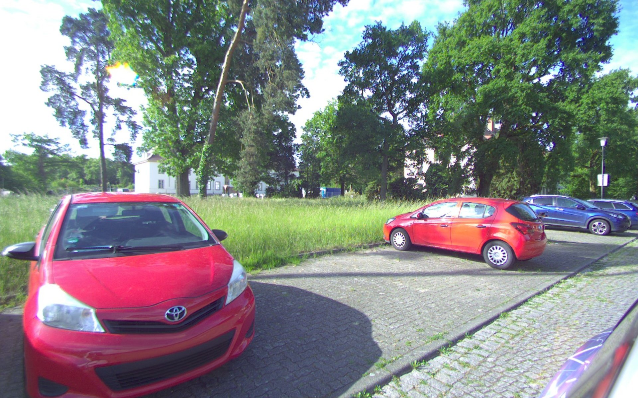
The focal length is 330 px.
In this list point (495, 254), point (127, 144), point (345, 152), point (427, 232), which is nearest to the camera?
point (495, 254)

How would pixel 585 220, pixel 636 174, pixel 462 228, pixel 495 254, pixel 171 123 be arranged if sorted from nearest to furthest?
1. pixel 495 254
2. pixel 462 228
3. pixel 585 220
4. pixel 171 123
5. pixel 636 174

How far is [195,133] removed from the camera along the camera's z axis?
28.4m

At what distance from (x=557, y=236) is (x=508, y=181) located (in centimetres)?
4342

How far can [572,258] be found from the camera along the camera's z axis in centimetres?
822

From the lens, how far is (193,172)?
101ft

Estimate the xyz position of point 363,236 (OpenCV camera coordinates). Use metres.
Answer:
(1.39, 1.16, 9.52)

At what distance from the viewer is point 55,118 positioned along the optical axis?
36614 millimetres

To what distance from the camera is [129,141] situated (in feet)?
128

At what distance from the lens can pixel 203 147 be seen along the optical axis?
25.2m

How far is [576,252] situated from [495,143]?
2764cm

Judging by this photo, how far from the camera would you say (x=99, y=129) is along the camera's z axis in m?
37.4

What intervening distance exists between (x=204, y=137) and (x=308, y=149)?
24.8 metres

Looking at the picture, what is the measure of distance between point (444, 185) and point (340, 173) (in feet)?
57.0

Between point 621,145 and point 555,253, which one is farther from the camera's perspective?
point 621,145

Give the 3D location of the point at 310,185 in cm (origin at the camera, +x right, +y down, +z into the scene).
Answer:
(-71, -143, 5305)

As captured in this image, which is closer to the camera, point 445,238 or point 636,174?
point 445,238

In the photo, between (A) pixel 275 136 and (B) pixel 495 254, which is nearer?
(B) pixel 495 254

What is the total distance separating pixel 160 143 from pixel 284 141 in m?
27.6

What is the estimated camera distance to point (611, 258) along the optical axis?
8.28 meters

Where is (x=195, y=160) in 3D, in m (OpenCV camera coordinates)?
(-9.94, -2.80, 27.47)

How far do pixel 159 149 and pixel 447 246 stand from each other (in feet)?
82.0

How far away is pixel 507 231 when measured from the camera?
6975 mm
